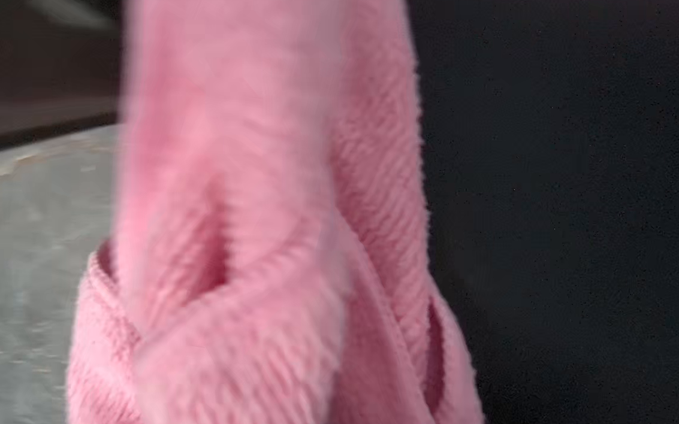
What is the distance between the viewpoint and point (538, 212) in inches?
3.91

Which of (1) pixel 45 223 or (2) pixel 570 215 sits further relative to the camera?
(1) pixel 45 223

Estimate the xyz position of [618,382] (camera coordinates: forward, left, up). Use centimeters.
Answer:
(9.4, -5.5, -3.3)

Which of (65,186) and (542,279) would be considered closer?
(542,279)

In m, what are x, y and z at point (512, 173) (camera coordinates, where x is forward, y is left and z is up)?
(0.101, -0.037, 0.008)

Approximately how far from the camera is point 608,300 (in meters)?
0.096

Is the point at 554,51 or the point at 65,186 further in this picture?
the point at 65,186

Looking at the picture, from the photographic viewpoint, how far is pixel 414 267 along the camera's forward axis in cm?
9.0

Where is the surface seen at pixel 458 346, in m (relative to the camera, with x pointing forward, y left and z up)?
(0.094, -0.025, -0.028)

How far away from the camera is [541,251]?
9.9cm

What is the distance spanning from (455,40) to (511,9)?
13mm

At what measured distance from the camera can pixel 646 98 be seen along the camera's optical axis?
0.323 feet

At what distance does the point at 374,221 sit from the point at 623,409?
0.201ft

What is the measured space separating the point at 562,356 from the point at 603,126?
0.046 metres

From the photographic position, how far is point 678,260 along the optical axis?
0.095 metres

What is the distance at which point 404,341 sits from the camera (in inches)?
3.40

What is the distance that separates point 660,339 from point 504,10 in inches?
2.85

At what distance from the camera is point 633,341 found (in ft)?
0.310

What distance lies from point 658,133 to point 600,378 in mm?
48

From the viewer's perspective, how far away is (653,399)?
93 millimetres
